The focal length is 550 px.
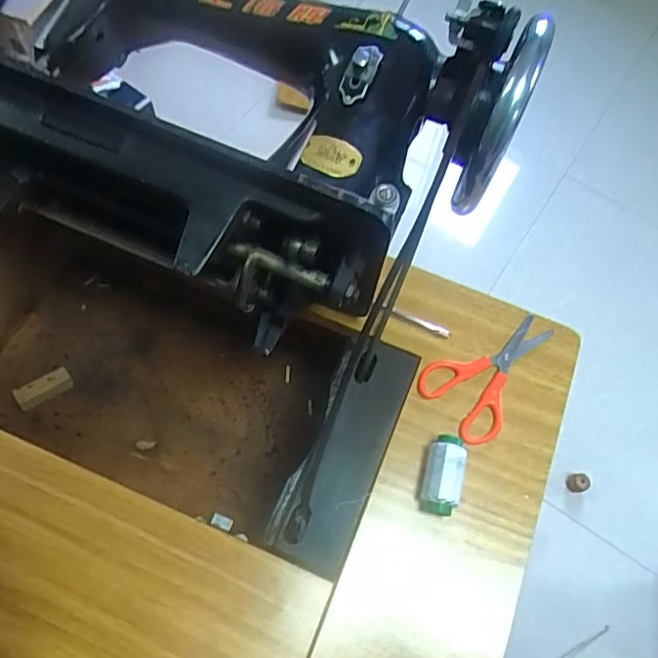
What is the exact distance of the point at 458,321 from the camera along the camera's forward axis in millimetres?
452

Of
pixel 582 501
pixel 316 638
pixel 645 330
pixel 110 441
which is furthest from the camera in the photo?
pixel 645 330

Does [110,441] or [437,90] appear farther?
[110,441]

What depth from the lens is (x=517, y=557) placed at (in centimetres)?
39.0

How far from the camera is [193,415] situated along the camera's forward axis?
2.036 ft

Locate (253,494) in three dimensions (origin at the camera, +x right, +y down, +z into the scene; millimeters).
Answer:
(-80, 176, 588)

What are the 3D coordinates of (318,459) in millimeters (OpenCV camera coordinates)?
(-8, 96, 410)

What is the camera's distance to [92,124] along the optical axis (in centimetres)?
30.8

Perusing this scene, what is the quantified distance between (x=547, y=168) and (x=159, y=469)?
3.954 ft

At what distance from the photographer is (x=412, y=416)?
16.67 inches

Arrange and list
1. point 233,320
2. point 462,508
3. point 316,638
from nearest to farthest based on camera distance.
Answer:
point 316,638, point 462,508, point 233,320

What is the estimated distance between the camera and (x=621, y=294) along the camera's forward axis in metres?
1.30

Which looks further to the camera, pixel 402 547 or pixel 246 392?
pixel 246 392

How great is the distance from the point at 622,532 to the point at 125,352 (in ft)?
3.30

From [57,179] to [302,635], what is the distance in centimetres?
34.2

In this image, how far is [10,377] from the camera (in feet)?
2.04

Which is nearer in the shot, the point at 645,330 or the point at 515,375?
the point at 515,375

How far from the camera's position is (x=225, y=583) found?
37.3cm

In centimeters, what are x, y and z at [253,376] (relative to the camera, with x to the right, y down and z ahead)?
(-8.7, 5.4, 63.7)

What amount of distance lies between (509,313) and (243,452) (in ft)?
1.05

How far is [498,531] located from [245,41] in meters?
0.41

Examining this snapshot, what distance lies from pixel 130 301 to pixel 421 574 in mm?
457

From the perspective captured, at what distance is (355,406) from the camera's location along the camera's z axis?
42.1 centimetres
